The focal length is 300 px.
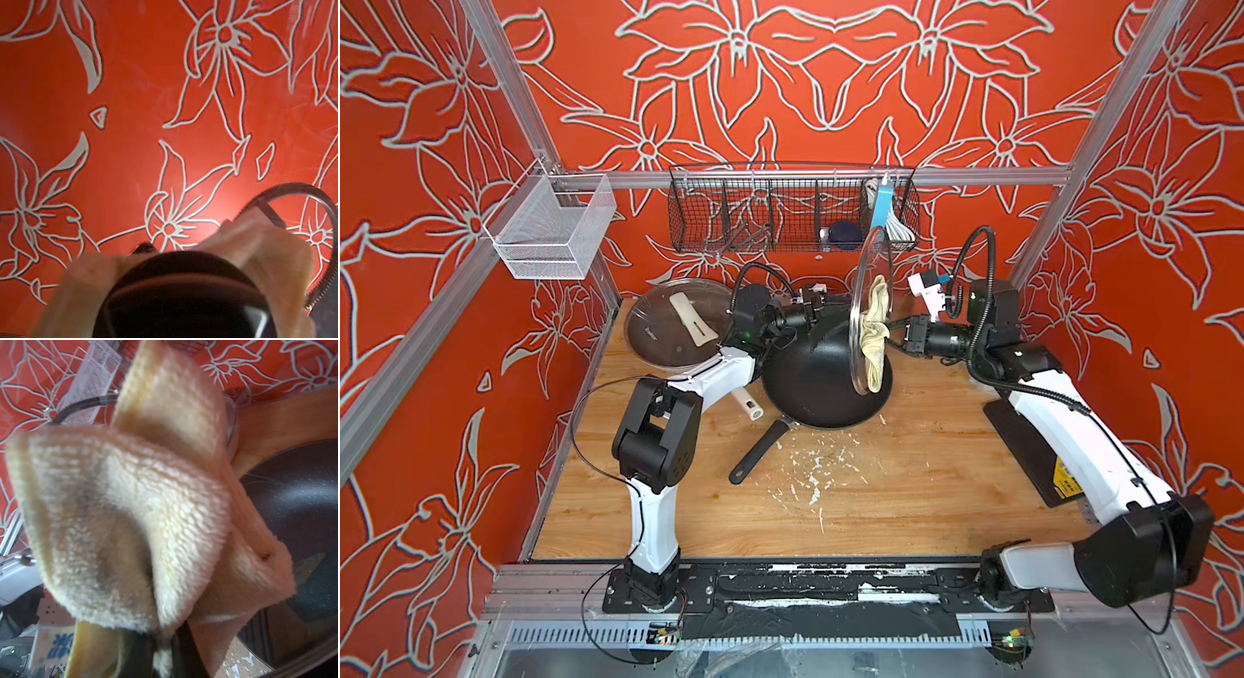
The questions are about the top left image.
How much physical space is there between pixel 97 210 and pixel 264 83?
43.4cm

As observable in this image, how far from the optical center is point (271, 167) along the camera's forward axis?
2.222 ft

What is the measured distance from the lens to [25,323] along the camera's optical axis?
0.760 meters

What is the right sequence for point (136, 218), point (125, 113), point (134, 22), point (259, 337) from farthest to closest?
point (136, 218) > point (125, 113) > point (134, 22) > point (259, 337)

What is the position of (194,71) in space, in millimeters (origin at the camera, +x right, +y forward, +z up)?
(52, 598, 176)

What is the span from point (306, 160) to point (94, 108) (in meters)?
0.473

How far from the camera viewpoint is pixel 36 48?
0.568 meters

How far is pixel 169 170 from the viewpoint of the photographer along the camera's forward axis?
659mm

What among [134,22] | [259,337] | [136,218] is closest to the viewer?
[259,337]

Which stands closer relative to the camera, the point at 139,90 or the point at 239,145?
the point at 139,90

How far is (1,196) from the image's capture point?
0.651 meters

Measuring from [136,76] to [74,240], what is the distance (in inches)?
14.42

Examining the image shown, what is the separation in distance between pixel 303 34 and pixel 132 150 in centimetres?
40.2

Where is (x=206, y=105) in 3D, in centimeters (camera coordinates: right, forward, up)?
(7.9, 62.0, 11.9)

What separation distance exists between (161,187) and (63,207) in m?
0.214

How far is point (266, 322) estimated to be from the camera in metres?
0.075

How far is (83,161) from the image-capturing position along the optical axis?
0.639m

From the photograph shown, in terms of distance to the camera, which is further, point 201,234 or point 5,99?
point 201,234

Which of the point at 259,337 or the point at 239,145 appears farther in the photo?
the point at 239,145

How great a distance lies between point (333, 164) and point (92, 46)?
56.9cm

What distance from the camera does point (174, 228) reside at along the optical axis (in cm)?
70.8

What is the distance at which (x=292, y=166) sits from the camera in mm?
681

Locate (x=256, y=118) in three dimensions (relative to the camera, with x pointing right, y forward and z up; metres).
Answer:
(0.188, 0.637, 0.099)
